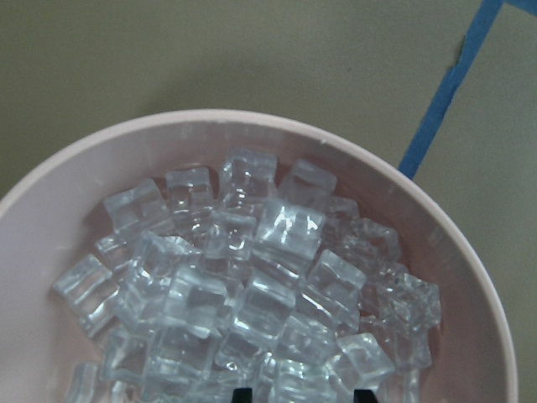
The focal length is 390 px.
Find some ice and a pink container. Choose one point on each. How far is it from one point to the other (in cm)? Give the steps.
Ice: at (308, 185), depth: about 16.2 cm
Pink container: at (53, 217), depth: about 15.4 cm
Offset across the image: about 10.3 cm
Depth offset = 16.2 - 15.4 = 0.8 cm
Total distance = sqrt(offset across the image^2 + depth offset^2) = sqrt(10.3^2 + 0.8^2) = 10.3 cm
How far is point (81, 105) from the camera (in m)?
0.223
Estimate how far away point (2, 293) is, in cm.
15.3
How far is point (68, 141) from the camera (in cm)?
22.6
